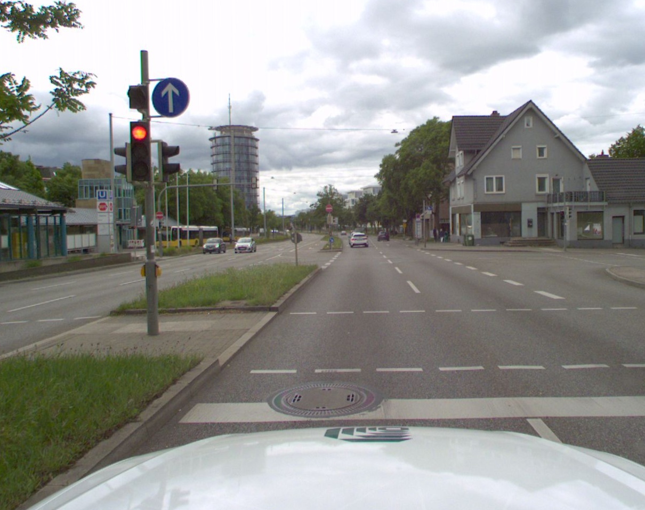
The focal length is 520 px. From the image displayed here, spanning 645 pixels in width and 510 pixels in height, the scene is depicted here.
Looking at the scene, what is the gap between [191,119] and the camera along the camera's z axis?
795 centimetres

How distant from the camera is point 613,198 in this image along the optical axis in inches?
1487

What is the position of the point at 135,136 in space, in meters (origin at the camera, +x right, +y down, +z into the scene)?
(-2.68, -1.71, 7.65)

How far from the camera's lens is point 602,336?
717 centimetres

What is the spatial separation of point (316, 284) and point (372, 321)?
645 cm

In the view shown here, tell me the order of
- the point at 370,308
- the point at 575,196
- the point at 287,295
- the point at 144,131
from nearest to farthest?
the point at 144,131, the point at 370,308, the point at 287,295, the point at 575,196

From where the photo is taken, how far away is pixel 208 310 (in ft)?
33.1

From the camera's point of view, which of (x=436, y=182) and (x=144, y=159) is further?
(x=436, y=182)

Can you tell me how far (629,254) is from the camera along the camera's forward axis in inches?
1277

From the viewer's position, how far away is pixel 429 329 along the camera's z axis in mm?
7980

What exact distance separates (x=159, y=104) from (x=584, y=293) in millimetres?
10097

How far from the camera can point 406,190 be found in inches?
2353

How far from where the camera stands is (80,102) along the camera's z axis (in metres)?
3.81

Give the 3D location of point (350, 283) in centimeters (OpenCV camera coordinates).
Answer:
(88, 81, 1527)

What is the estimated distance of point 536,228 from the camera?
139 ft

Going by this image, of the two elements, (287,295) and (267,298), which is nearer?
(267,298)

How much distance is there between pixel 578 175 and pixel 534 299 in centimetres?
3570

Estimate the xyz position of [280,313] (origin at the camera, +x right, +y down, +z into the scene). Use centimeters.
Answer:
(-76, 109, 996)

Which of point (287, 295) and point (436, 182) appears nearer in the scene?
point (287, 295)

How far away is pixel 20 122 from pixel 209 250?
48326mm

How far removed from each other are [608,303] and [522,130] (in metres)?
35.2

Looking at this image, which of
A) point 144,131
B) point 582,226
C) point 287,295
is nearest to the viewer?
point 144,131

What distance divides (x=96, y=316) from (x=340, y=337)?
5.41 metres
